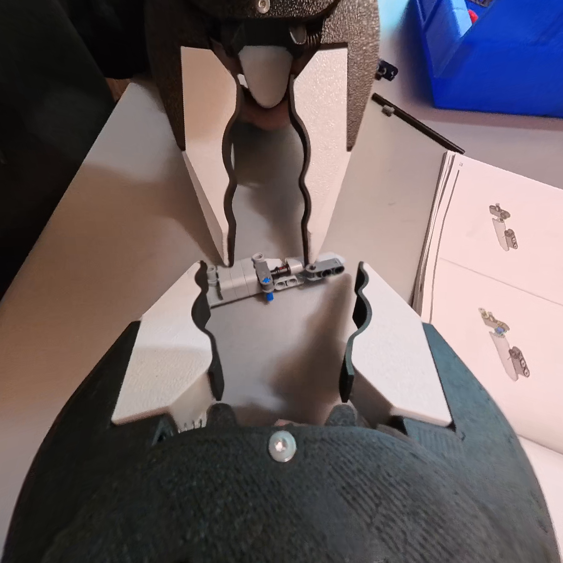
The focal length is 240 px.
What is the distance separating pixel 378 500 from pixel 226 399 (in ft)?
0.361

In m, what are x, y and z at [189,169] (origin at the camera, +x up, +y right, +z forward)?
(0.058, -0.048, 0.123)

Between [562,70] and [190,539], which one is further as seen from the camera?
[562,70]

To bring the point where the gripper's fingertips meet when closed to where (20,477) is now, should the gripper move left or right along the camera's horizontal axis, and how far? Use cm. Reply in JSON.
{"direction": "left", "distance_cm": 13.3}

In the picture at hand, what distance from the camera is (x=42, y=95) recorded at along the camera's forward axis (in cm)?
16.4

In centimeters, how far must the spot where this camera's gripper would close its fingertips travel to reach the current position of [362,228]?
6.9

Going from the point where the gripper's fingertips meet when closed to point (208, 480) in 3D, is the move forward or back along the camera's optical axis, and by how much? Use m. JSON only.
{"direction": "back", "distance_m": 0.108}

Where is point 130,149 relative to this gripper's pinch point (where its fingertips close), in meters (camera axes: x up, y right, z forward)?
(0.091, -0.121, 0.036)

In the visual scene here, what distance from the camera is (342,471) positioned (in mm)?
46

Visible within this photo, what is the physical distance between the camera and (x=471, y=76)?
189mm

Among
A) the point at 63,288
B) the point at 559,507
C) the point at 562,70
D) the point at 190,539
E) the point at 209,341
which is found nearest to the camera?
the point at 190,539

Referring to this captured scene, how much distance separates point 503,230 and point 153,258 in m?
0.256

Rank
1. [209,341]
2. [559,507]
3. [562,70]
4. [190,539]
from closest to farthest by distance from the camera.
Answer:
1. [190,539]
2. [209,341]
3. [559,507]
4. [562,70]

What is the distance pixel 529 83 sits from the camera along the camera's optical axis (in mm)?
191

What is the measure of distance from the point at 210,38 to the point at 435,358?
161 mm

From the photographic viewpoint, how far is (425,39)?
225 mm

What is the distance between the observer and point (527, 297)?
159 mm

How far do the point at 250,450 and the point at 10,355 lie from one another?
0.177 metres

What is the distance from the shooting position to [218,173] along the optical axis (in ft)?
0.396

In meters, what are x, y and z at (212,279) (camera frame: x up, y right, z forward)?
(0.001, -0.045, 0.152)

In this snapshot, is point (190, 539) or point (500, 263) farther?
point (500, 263)

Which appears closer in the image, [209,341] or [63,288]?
[209,341]

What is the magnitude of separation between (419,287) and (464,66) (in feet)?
0.581

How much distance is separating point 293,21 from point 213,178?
7.3 cm

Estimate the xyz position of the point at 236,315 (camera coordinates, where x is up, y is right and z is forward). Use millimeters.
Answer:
(-22, -29, 152)

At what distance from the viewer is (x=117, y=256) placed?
0.160 metres

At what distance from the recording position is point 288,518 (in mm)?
41
